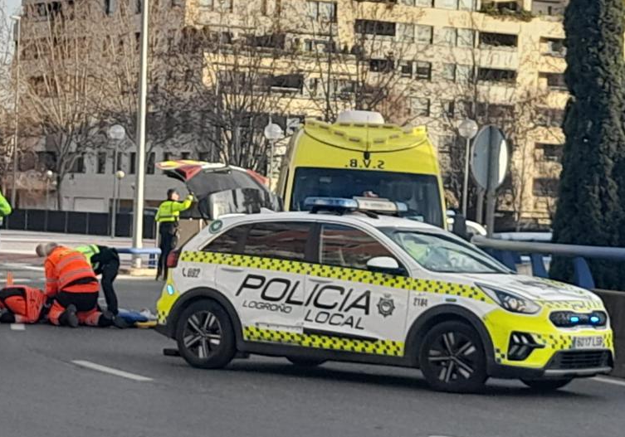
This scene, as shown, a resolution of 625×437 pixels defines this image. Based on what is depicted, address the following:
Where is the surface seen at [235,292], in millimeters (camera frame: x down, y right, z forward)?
(690, -721, 16573)

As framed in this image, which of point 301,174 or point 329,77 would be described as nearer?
point 301,174

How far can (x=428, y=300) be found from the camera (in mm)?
15328

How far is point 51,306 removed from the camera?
21749 millimetres

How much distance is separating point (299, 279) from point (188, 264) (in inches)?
50.4

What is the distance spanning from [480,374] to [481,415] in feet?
5.08

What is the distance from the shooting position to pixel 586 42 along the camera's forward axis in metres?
28.5

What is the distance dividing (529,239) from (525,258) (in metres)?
4.83

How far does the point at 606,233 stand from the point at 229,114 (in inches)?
1861

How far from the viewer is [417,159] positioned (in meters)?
23.9

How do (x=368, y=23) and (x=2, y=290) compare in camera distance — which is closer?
(x=2, y=290)

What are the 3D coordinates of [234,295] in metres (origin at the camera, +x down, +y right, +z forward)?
(0.72, -0.73, 16.57)

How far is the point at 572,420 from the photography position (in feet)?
44.0

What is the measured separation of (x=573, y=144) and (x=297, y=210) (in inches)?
250

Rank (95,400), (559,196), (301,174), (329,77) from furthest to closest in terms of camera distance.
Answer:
(329,77) > (559,196) > (301,174) > (95,400)

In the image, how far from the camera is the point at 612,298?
18220 millimetres

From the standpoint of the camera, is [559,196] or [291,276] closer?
[291,276]

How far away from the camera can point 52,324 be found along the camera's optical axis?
21829 millimetres

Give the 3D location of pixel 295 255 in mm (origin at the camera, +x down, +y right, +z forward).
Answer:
(345, -161, 16412)

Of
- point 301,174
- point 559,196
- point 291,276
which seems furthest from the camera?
point 559,196

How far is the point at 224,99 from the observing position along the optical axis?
75568mm

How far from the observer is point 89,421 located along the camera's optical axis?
39.8 ft

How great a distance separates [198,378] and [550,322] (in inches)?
123
